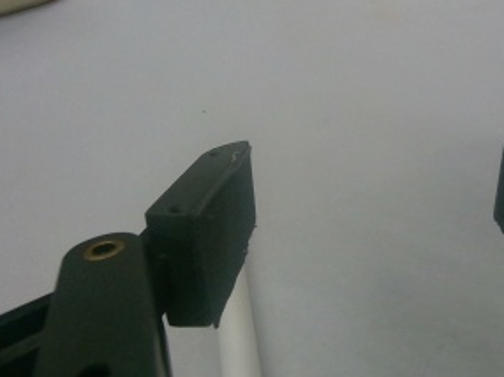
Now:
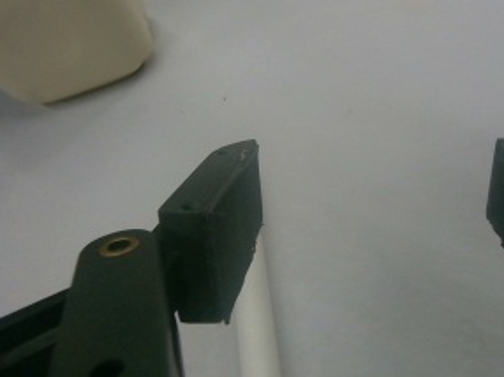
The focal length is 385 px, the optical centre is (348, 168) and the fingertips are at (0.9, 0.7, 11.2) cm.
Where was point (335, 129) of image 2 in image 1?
[319, 134]
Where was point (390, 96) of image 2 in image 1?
[373, 102]
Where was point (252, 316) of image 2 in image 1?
[232, 320]
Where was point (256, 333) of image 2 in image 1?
[236, 337]
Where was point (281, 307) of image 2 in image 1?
[261, 311]
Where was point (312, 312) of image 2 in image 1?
[294, 315]
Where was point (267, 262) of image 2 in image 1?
[248, 266]
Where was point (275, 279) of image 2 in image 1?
[256, 283]
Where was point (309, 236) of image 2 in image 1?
[292, 240]
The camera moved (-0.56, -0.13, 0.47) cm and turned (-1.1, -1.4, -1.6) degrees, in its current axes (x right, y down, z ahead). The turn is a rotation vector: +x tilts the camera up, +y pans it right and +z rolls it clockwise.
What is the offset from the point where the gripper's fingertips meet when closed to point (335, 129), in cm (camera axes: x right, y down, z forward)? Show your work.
Same point in image 1: (319, 134)
Lens distortion: small
With the camera's turn undone = (319, 134) rotated by (1.1, 1.4, 1.6) degrees = (329, 126)
Parallax in x = 329 − 335 = -6 px, too small to triangulate
Depth ≈ 18.6 cm
Right of the camera = (x − centre x) × depth / focal length = (335 − 348) × 18.6 / 385 = -0.6 cm
Down from the camera = (y − centre y) × depth / focal length = (129 − 168) × 18.6 / 385 = -1.9 cm
Offset = (right, down, depth) − fingertips = (-0.6, -1.9, 18.6) − (0.9, 0.7, 11.2) = (-1.5, -2.6, 7.4) cm
Between the fingers? no
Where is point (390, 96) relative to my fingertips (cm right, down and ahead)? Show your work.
Same point in image 1: (373, 102)
Lens distortion: small, but the point shifts too little to triangulate reliably
Depth ≈ 19.5 cm
Right of the camera = (x − centre x) × depth / focal length = (390 − 348) × 19.5 / 385 = 2.1 cm
Down from the camera = (y − centre y) × depth / focal length = (96 − 168) × 19.5 / 385 = -3.6 cm
Offset = (right, down, depth) − fingertips = (2.1, -3.6, 19.5) − (0.9, 0.7, 11.2) = (1.2, -4.3, 8.3) cm
Between the fingers? no
